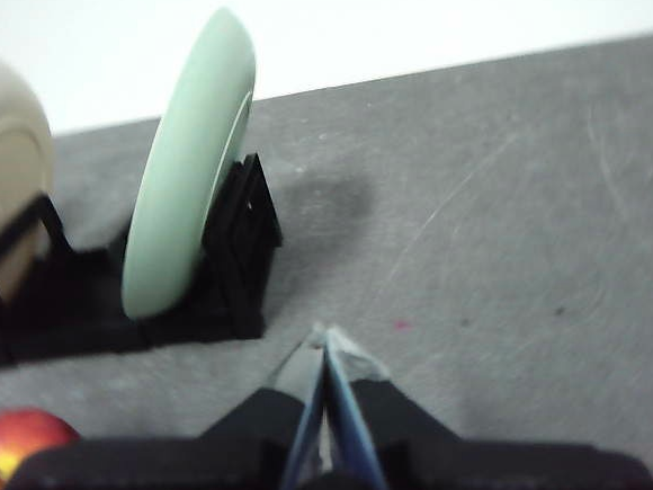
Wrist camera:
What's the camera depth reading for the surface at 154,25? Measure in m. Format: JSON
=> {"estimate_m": 0.719}
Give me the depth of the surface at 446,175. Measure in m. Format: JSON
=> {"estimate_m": 0.454}
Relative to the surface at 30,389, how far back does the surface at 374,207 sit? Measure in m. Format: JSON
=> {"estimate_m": 0.100}
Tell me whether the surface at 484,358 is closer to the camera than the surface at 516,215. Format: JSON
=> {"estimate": true}
